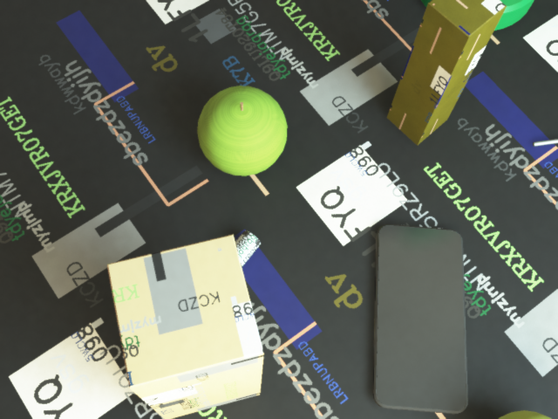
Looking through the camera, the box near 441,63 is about 53.6 centimeters away.
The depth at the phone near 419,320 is 57.3 centimeters.
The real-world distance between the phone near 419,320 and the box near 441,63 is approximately 21.1 centimeters.
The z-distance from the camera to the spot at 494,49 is 69.2 centimeters.
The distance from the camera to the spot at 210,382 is 43.5 centimeters.
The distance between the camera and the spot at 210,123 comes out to 57.4 centimeters.
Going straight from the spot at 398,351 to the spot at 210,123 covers 24.4 centimeters.
